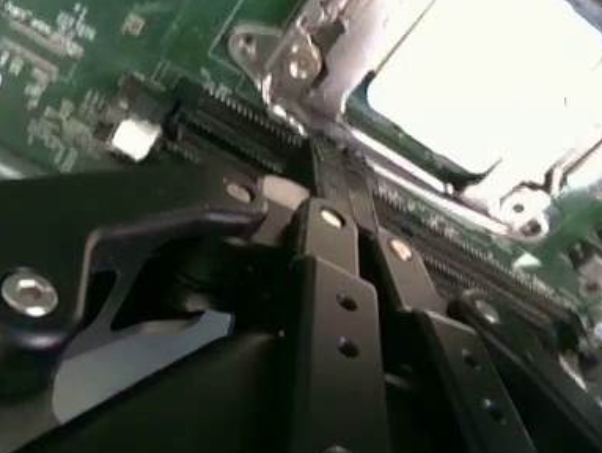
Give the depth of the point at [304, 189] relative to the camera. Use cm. 13 cm
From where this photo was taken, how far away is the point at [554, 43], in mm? 138 mm
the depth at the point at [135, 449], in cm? 6 cm
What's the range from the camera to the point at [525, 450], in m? 0.08 m
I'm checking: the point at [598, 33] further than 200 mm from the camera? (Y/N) N
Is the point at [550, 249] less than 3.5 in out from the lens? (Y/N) N
